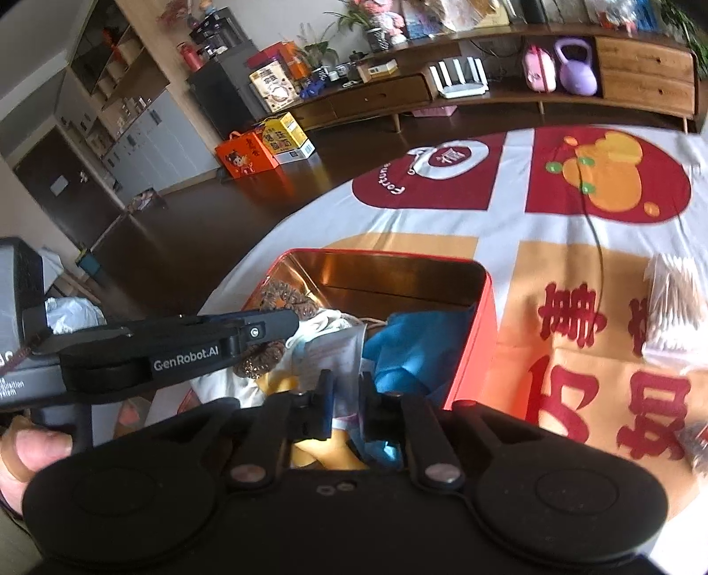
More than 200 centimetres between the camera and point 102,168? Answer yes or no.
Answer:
Yes.
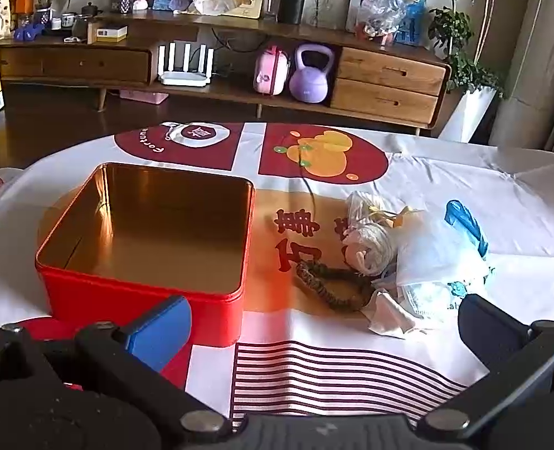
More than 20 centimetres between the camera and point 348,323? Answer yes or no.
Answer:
Yes.
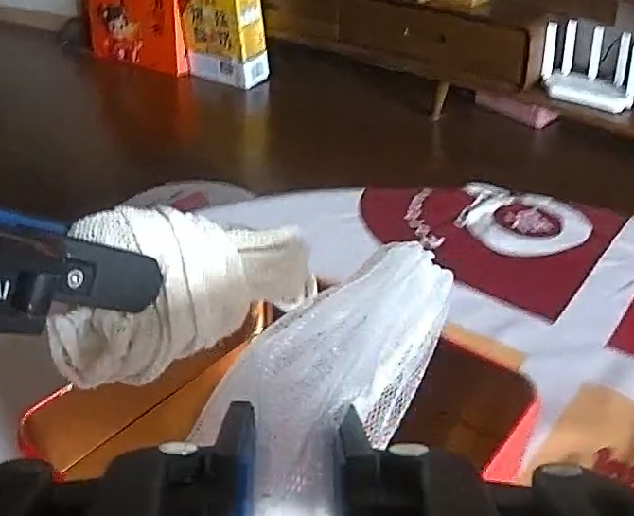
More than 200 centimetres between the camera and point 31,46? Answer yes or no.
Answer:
Yes.
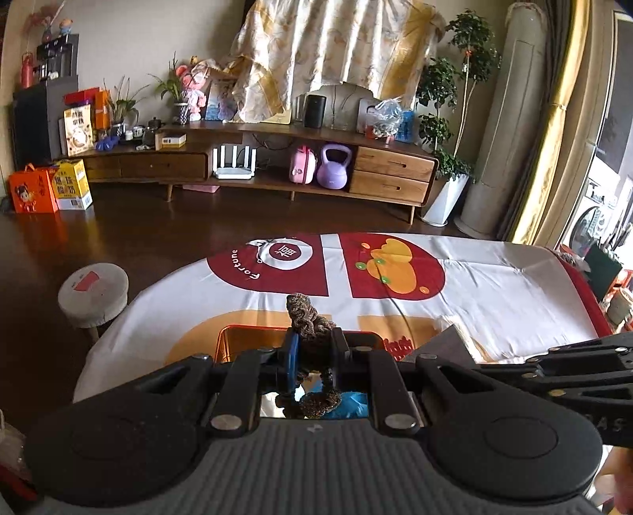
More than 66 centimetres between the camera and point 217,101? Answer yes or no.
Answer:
Yes.
